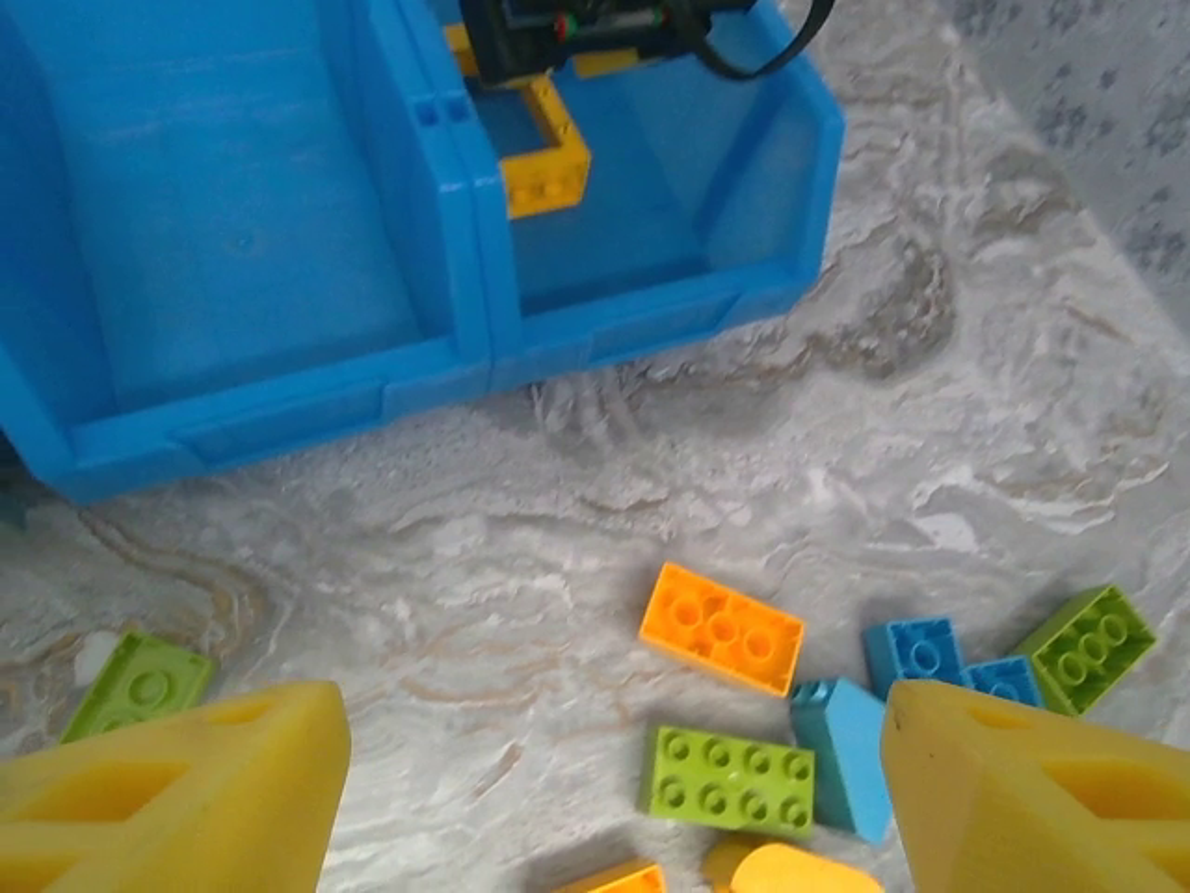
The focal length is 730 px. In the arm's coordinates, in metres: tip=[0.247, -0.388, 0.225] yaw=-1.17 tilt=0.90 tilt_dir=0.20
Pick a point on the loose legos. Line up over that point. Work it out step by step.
Loose legos: pixel (729, 778)
Spot straight below the gripper: (485, 759)
Gap right in the picture ≈ 0.090 m
Gap up in the picture ≈ -0.006 m
Picture right, in the arm's axes = (cos(yaw), sin(yaw)) = (cos(-1.17), sin(-1.17)) = (0.390, -0.921)
Picture up, in the arm's axes = (-sin(yaw), cos(yaw)) = (0.921, 0.390)
Move = gap right × picture right + gap up × picture up = 0.090 × (0.390, -0.921) + (-0.006) × (0.921, 0.390) = (0.030, -0.085) m
Goal = tip + move = (0.247, -0.388) + (0.030, -0.085) = (0.277, -0.473) m
Length of the move = √(0.030² + (-0.085)²) = 0.090 m
Already lined up (within 0.02 m)? 0.090 ≥ 0.02, so no
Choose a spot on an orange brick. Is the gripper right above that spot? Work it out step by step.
Orange brick: pixel (724, 627)
Spot straight below the gripper: (485, 759)
Gap right in the picture ≈ 0.090 m
Gap up in the picture ≈ 0.049 m
Picture right, in the arm's axes = (cos(yaw), sin(yaw)) = (cos(-1.17), sin(-1.17)) = (0.390, -0.921)
Picture up, in the arm's axes = (-sin(yaw), cos(yaw)) = (0.921, 0.390)
Move = gap right × picture right + gap up × picture up = 0.090 × (0.390, -0.921) + 0.049 × (0.921, 0.390) = (0.080, -0.064) m
Goal = tip + move = (0.247, -0.388) + (0.080, -0.064) = (0.327, -0.452) m
Length of the move = √(0.080² + (-0.064)²) = 0.102 m
Lined up (within 0.02 m)? 0.102 ≥ 0.02, so no
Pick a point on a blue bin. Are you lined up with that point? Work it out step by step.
Blue bin: pixel (614, 317)
Spot straight below the gripper: (485, 759)
Gap right in the picture ≈ 0.035 m
Gap up in the picture ≈ 0.161 m
Picture right, in the arm's axes = (cos(yaw), sin(yaw)) = (cos(-1.17), sin(-1.17)) = (0.390, -0.921)
Picture up, in the arm's axes = (-sin(yaw), cos(yaw)) = (0.921, 0.390)
Move = gap right × picture right + gap up × picture up = 0.035 × (0.390, -0.921) + 0.161 × (0.921, 0.390) = (0.162, 0.031) m
Goal = tip + move = (0.247, -0.388) + (0.162, 0.031) = (0.409, -0.357) m
Length of the move = √(0.162² + 0.031²) = 0.165 m
Lined up (within 0.02 m)? 0.165 ≥ 0.02, so no
